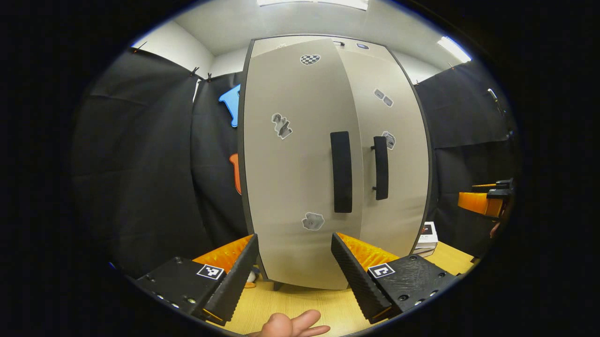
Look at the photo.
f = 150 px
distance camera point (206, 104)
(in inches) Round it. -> Approximately 30 inches
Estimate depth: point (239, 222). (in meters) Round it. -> Approximately 0.91 meters
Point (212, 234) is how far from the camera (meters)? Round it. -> Approximately 0.84 meters
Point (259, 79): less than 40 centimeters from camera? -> Yes
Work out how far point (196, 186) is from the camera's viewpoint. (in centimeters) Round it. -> Approximately 78 centimeters
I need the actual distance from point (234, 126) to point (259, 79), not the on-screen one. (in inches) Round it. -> Approximately 26 inches
